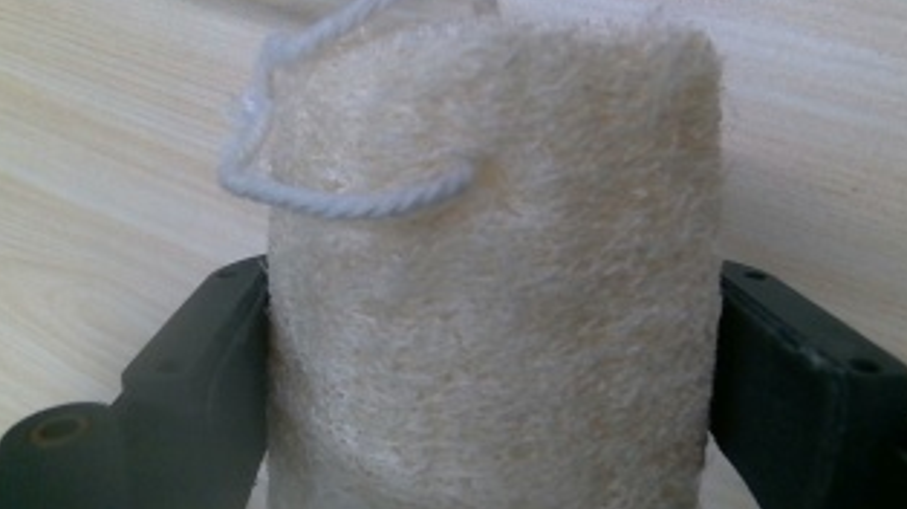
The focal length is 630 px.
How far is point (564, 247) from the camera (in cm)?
6.6
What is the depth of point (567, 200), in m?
0.065
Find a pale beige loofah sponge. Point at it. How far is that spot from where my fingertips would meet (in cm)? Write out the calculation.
Where the fingertips would meet: at (476, 293), depth ≈ 11.2 cm
Pale beige loofah sponge: at (495, 331), depth ≈ 6.8 cm
Forward = object depth - fingertip depth = 6.8 - 11.2 = -4.4 cm
Right of the fingertips ≈ -0.1 cm
Down from the fingertips ≈ 0.1 cm
Distance = √(forward² + right² + down²) = √((-4.4)² + (-0.1)² + 0.1²) = 4.4 cm
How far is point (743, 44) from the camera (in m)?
0.140
